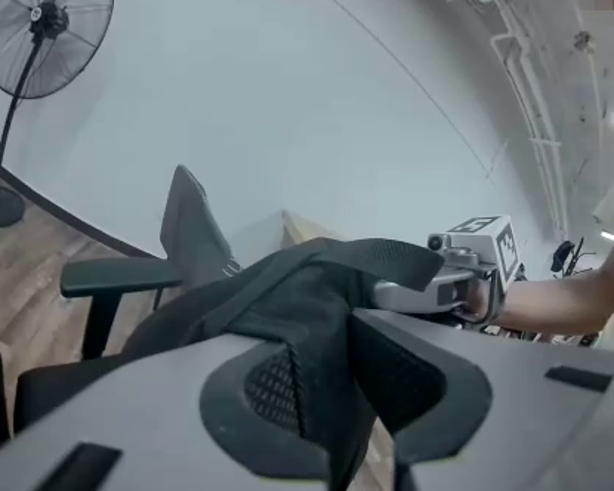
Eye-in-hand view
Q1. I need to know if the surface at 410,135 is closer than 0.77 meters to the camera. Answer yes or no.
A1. No.

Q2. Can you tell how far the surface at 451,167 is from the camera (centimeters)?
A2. 178.8 centimeters.

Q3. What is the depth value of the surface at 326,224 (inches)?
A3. 65.3 inches.

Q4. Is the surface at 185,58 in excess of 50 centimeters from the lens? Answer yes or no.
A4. Yes.

